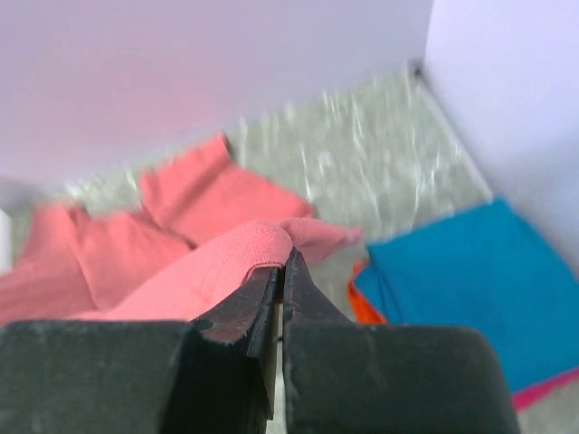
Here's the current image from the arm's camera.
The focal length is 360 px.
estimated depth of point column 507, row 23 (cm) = 42.8
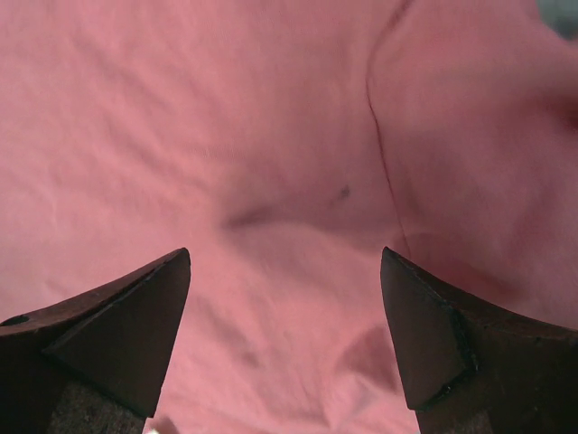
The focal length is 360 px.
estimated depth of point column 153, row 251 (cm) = 19.0
